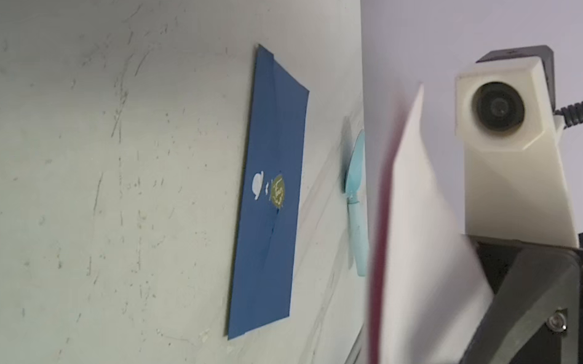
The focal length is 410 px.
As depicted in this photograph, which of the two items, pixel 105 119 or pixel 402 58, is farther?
pixel 402 58

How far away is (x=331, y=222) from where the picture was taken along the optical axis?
1.758ft

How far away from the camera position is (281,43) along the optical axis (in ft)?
1.315

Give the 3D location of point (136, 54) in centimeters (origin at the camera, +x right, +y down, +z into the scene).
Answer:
(-8.1, -6.7, 25.1)

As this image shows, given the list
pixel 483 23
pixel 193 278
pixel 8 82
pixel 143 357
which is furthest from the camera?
pixel 483 23

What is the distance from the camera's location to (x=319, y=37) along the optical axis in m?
0.486

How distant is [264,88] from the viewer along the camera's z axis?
371 mm

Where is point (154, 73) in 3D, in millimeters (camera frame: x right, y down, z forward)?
(-76, -60, 263)

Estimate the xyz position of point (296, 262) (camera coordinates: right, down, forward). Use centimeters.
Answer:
(0.9, 7.7, 44.5)

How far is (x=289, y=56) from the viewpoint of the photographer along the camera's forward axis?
0.418 m

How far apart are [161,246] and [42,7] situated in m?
0.131

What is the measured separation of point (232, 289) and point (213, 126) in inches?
4.61

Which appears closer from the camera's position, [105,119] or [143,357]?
[105,119]

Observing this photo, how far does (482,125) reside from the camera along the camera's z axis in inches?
6.24

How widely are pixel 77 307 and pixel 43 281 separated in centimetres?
2.3

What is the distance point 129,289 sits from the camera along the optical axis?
0.255 m

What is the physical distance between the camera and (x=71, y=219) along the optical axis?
0.729ft

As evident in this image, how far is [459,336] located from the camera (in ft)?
0.434

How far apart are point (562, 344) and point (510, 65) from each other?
10.1cm

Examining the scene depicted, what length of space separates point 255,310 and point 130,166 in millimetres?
171

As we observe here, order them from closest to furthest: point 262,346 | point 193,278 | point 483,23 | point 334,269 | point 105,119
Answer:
point 105,119 < point 193,278 < point 262,346 < point 334,269 < point 483,23

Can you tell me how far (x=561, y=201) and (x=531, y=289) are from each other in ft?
0.137

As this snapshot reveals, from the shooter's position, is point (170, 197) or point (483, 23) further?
point (483, 23)
